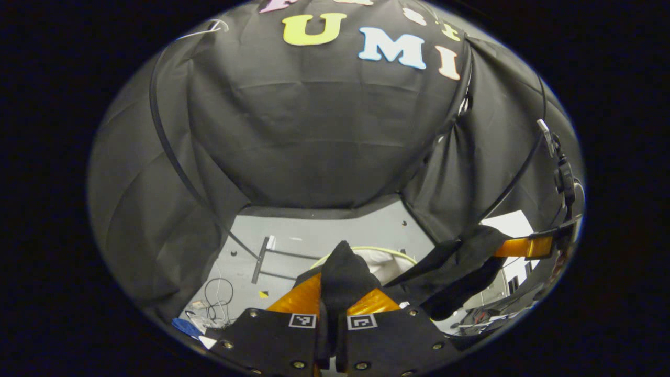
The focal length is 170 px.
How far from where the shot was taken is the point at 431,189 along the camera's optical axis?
0.967 m

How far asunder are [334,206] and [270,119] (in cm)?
70.5

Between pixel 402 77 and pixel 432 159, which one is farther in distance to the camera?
pixel 432 159

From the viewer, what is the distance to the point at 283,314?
0.225ft

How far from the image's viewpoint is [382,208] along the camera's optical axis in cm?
107.7

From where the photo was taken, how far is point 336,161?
829mm

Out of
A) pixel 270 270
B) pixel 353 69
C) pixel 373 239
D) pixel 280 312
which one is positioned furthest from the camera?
pixel 373 239

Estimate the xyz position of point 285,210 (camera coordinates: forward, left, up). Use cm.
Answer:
(100.6, 31.1, -13.2)

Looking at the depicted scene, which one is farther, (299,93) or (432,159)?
(432,159)

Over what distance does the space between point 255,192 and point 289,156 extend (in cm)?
34.3

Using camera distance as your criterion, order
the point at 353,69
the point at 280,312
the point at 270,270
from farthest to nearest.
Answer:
the point at 270,270 > the point at 353,69 > the point at 280,312

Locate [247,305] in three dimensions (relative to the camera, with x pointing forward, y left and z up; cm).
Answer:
(56.7, 44.0, -64.5)

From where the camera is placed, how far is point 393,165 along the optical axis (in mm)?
858

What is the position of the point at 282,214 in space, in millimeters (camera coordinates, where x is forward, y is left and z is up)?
(982, 322, -156)

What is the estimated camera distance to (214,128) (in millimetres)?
598

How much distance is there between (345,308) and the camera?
0.253 feet

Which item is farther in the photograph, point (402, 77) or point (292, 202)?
point (292, 202)

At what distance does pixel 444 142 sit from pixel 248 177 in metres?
1.114

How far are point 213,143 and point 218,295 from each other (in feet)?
3.017

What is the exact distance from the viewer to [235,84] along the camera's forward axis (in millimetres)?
483

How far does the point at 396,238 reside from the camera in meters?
0.922

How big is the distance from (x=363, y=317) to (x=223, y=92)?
0.890 meters

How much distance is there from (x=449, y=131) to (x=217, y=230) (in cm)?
147.2
